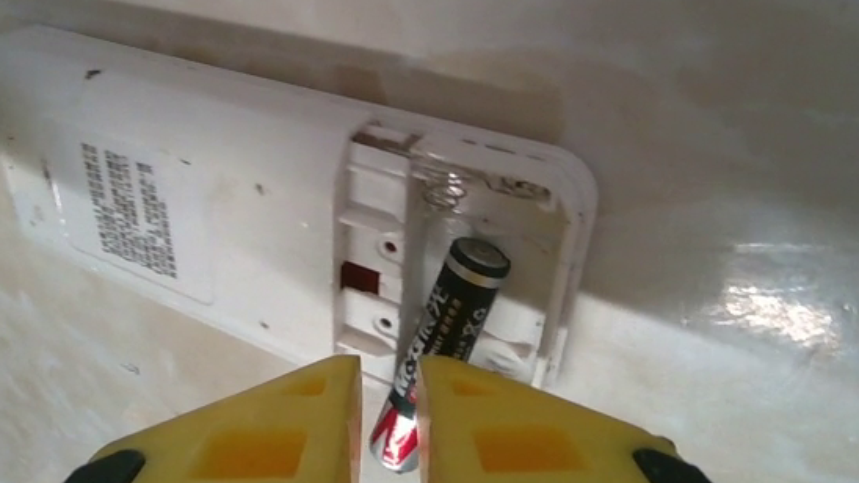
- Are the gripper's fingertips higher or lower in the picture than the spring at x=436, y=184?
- lower
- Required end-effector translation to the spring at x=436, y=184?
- right: 0.007 meters, up: 0.028 meters and forward: 0.012 meters
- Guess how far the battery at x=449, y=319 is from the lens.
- 0.098 meters
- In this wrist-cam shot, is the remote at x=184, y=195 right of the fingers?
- no
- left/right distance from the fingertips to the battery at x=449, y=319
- right: 0.009 meters
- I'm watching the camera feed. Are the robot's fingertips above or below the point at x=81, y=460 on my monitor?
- above
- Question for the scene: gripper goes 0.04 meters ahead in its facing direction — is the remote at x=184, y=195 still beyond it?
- no
